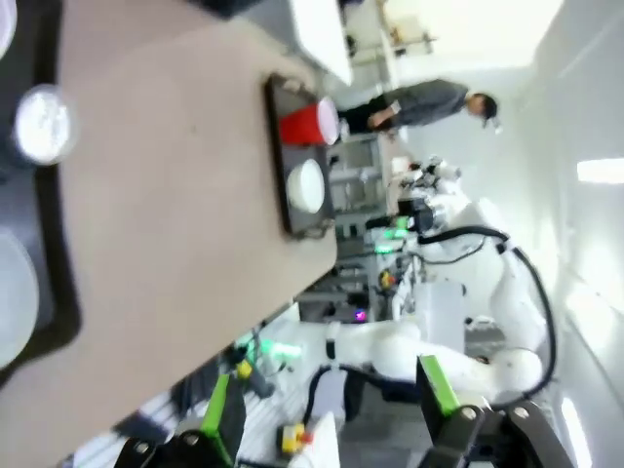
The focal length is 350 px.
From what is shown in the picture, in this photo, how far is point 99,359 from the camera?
32.2cm

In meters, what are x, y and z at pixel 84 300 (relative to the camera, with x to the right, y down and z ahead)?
(-0.238, 0.064, 0.314)

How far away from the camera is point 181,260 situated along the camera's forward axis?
1.532 ft

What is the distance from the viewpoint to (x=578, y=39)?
2.886 metres

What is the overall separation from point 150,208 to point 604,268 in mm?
4091

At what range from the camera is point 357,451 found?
296.6 centimetres

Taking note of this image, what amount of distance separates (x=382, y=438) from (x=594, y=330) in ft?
8.378

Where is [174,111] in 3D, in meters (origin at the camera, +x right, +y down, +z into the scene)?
(-0.199, -0.184, 0.462)

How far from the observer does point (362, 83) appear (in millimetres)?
3626

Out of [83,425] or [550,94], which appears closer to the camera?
[83,425]

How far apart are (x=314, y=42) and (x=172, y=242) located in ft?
3.170

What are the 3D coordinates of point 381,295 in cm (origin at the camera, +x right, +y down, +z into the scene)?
(50.9, 41.0, 251.3)

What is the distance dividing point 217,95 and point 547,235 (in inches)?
194.28

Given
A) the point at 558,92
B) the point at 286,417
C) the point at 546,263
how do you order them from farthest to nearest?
the point at 546,263
the point at 558,92
the point at 286,417

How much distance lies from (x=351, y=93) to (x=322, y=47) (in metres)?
2.670

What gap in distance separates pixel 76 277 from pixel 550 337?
101.6cm

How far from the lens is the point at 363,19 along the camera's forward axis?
12.140 feet

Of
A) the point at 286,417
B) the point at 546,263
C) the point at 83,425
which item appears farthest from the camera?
the point at 546,263

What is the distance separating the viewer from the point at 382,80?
11.395ft

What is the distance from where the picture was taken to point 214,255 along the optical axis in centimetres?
54.0

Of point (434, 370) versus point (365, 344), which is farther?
point (365, 344)

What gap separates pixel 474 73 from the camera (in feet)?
14.081

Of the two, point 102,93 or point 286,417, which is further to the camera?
point 286,417
